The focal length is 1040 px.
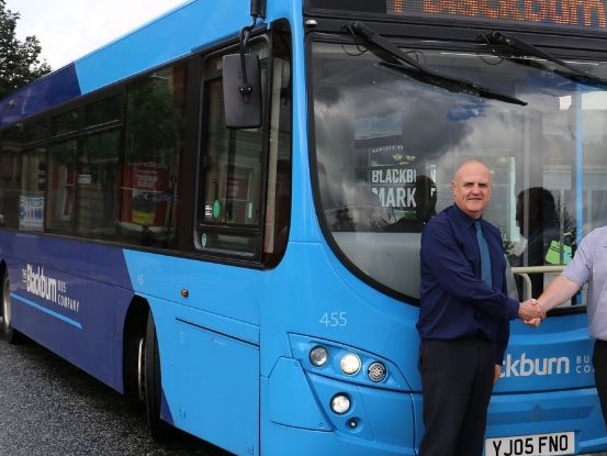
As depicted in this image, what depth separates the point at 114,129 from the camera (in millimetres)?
7325

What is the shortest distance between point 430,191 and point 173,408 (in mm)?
2137

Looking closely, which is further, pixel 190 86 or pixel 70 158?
pixel 70 158

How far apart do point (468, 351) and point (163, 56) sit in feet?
9.80

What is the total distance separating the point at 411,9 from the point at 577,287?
4.78 feet

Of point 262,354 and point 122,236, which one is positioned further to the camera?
point 122,236

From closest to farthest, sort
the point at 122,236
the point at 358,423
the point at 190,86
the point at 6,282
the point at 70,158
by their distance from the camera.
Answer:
the point at 358,423
the point at 190,86
the point at 122,236
the point at 70,158
the point at 6,282

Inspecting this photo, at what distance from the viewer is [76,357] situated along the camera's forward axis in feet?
26.9

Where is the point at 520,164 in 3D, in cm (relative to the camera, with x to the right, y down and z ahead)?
(101, -29, 476)

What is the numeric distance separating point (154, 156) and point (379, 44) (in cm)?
224

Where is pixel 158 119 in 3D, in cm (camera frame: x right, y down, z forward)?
(-88, -66, 633)

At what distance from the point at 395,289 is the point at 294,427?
733mm

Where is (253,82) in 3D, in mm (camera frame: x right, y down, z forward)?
(-222, -640, 4591)

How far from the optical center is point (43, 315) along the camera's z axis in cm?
943

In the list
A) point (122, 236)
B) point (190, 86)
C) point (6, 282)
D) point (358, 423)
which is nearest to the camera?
point (358, 423)

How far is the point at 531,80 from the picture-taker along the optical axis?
15.7 ft

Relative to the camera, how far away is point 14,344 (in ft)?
38.1

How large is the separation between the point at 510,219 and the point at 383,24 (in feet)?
3.49

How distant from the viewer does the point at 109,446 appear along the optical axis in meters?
6.64

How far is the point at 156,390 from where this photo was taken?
6261 mm

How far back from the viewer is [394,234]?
14.9ft

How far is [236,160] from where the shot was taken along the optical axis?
16.8 feet

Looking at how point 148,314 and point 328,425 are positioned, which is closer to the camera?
point 328,425
